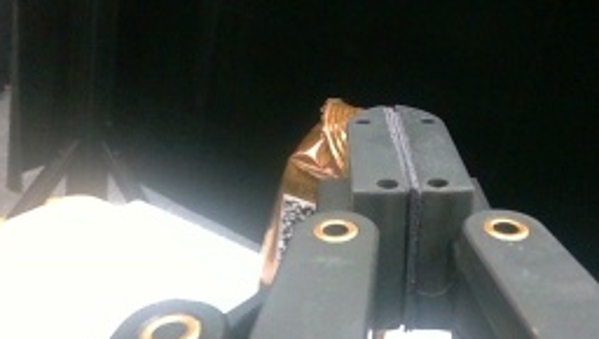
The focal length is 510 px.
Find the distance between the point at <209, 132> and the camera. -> 139.0 centimeters
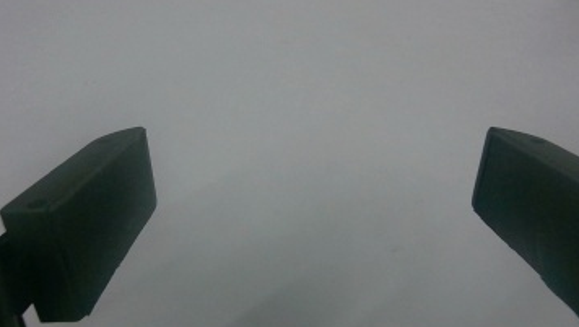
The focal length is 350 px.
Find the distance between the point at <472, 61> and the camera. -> 22.5 centimeters
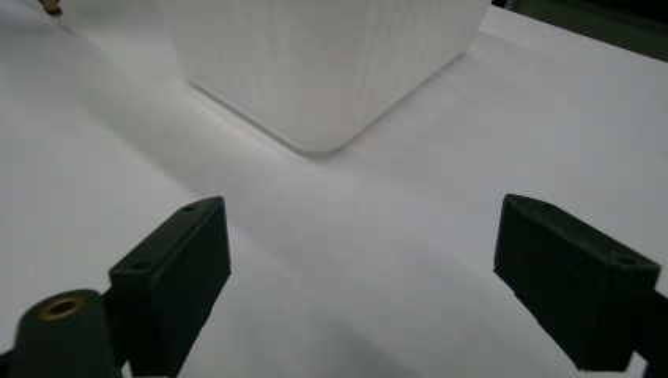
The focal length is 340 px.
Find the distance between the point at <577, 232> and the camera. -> 7.5 centimeters
